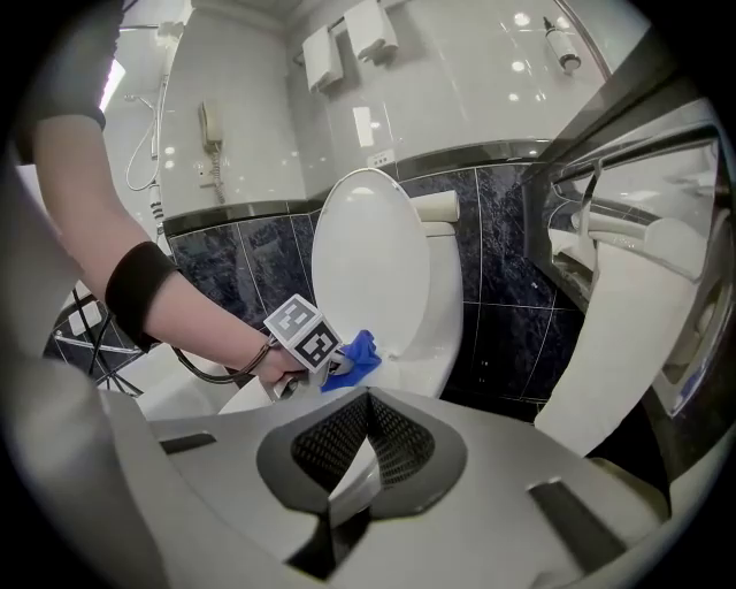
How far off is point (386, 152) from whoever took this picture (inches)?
It's roughly 18.0 in from the lens.
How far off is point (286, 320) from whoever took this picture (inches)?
It's roughly 8.4 in from the lens.
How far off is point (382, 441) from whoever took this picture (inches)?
It's roughly 3.4 in from the lens.
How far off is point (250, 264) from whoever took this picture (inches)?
It's roughly 21.7 in from the lens.
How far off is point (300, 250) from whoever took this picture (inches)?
It's roughly 28.8 in from the lens.
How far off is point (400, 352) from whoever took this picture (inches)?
It's roughly 14.5 in from the lens.
